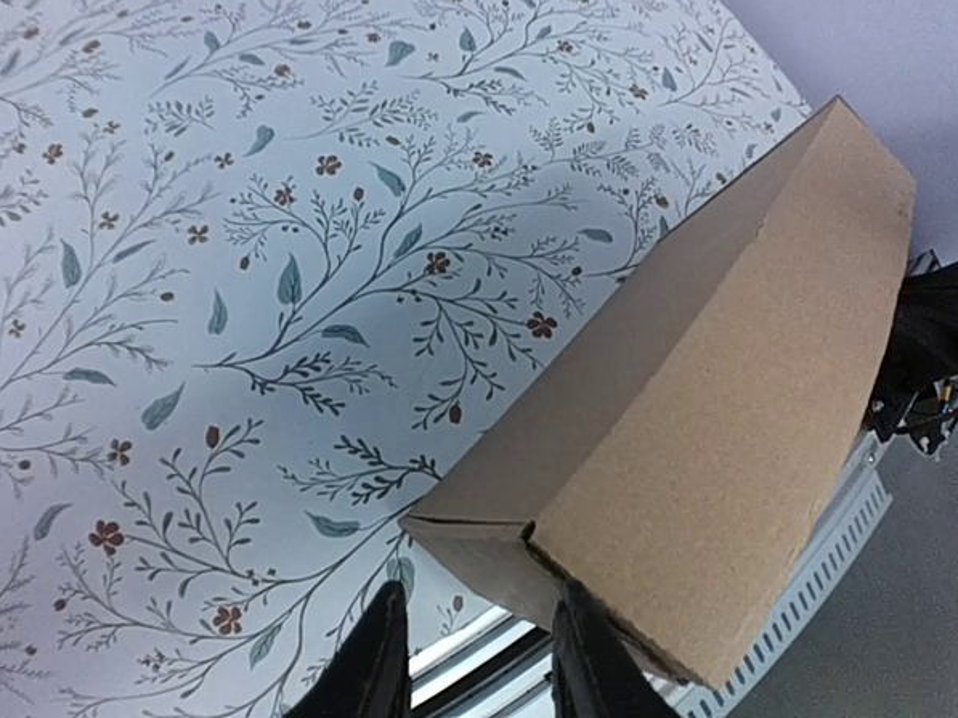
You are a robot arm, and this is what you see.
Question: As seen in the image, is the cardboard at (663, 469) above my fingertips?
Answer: yes

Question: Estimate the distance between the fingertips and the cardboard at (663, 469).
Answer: 2 in

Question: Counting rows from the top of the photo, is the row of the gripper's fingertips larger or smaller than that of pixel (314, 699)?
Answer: smaller

